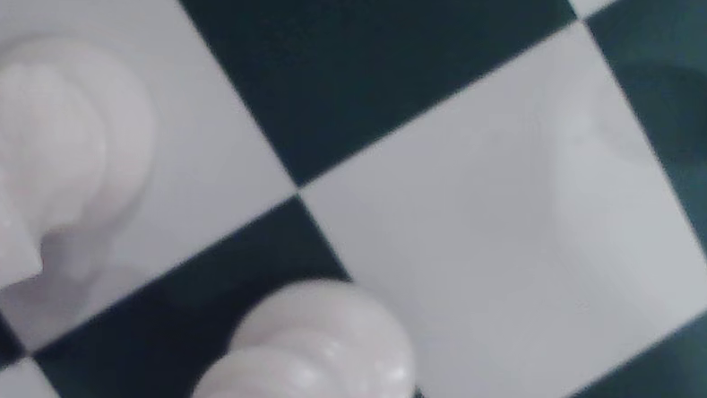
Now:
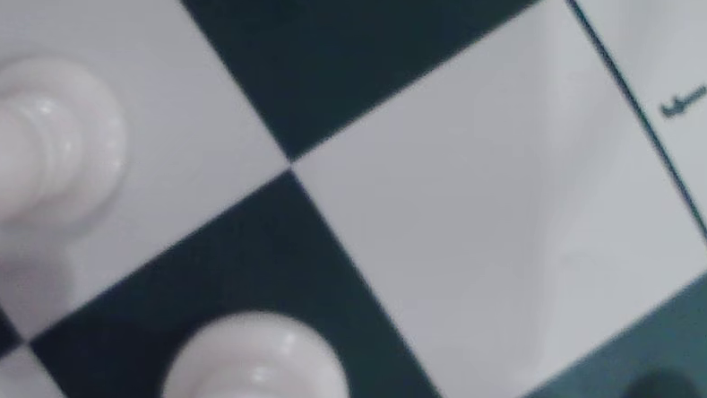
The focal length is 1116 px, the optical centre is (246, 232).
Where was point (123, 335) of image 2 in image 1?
out of view
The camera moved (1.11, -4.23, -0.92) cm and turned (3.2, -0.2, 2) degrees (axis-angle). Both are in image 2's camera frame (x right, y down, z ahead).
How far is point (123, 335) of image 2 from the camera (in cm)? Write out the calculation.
Match in image 1: out of view, so can't triangulate
Depth ~ 12.8 cm
